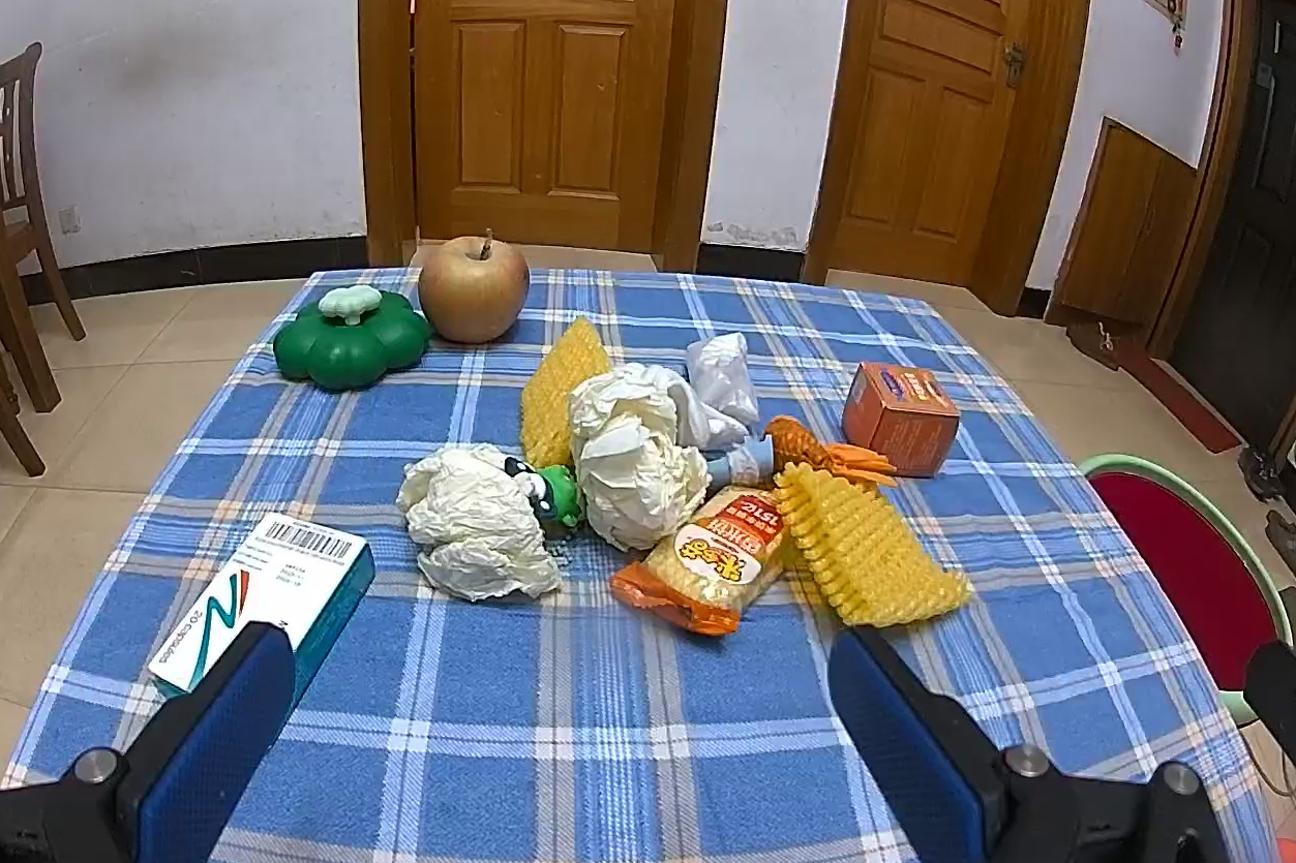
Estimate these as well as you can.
1. Do you know how wide the white tissue @ (461,504) is? Tell me briefly.
Close to 0.042 meters.
2. When you look at this photo, can you tell me which of the two, the white tissue @ (461,504) or the apple, is positioned farther away from the camera that took it? Answer in a sentence.
The apple is deeper.
3. I'd like to know the width of the apple. Tell me briefly.
0.065 meters or so.
4. What's the end-to-end length of the white tissue @ (461,504)? Answer in a sentence.
I'd guess 0.060 meters.
